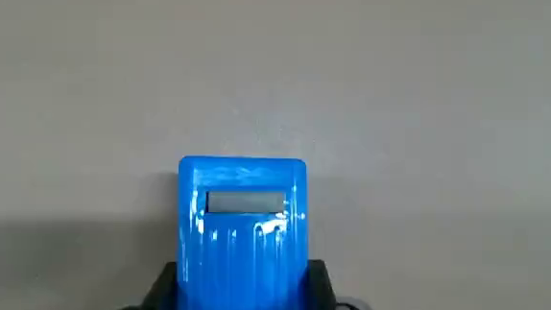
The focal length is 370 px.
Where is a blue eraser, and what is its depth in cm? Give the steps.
Location: (242, 248)
Endpoints: (177, 264), (305, 267)
Size in pixels = sqrt((305 - 177)**2 + (267 - 264)**2) = 128 px
Real size ~ 4.7 cm
Depth = focal length * real size / size in pixels = 370 * 4.7 / 128 = 13.6 cm
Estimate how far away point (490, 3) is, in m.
0.238
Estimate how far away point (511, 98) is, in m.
0.232
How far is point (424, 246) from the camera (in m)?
0.208
